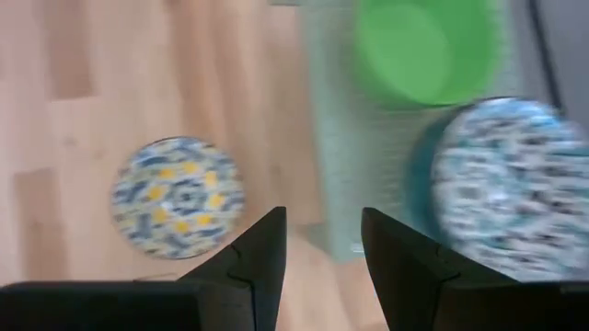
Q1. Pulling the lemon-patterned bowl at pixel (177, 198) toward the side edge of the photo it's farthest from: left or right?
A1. Right

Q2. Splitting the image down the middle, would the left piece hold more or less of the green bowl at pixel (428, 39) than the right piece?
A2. Less

